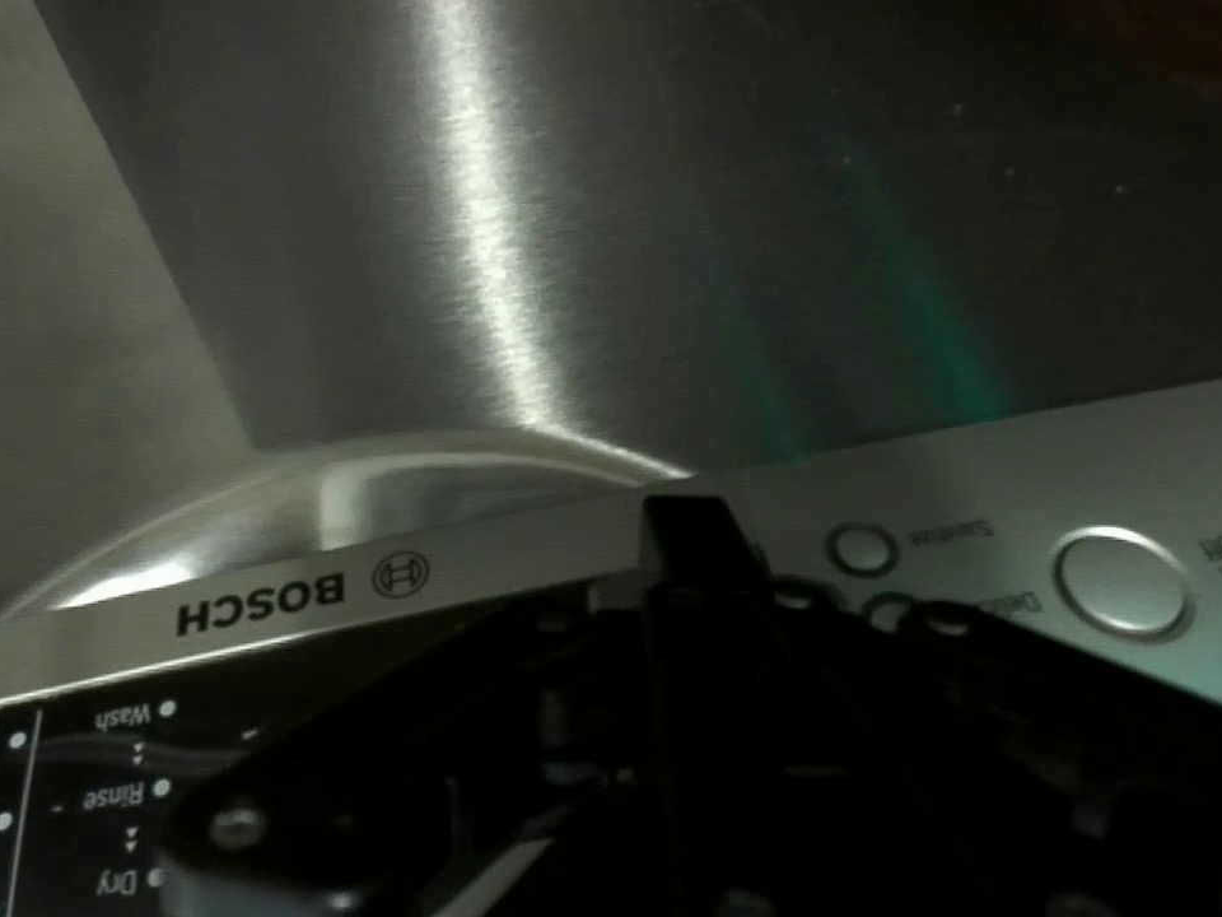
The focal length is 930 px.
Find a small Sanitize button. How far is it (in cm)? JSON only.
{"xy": [862, 549], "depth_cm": 17.7}
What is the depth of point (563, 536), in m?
0.188
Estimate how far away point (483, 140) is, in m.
0.358
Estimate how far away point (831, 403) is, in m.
0.227
